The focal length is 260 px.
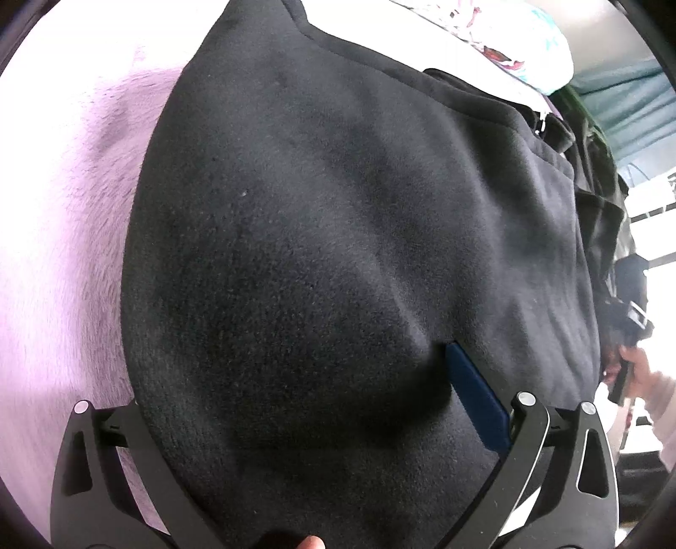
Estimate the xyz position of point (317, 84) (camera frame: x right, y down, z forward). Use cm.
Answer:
(-0.8, -9.7, 10.6)

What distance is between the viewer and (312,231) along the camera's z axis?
0.290 ft

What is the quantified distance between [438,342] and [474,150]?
12.8cm

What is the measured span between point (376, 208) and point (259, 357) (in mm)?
73

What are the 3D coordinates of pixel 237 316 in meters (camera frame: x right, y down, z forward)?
(-0.030, 0.013, 0.078)

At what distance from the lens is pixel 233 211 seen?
80mm

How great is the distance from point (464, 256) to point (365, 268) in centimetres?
5.8

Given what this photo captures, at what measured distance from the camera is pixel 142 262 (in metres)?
0.071

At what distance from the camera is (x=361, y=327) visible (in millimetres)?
90

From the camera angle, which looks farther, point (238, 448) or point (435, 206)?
point (435, 206)

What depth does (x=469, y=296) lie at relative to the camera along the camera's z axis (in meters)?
0.113

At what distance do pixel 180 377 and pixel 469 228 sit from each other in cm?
14.2

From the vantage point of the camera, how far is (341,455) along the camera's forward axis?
77mm

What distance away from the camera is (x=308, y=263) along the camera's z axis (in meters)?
0.086

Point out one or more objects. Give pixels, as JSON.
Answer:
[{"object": "patterned pillow", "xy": [527, 38]}, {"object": "lilac plush blanket", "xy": [63, 262]}]

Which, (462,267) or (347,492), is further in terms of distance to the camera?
(462,267)

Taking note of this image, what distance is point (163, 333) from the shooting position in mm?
68

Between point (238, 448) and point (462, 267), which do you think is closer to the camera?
point (238, 448)
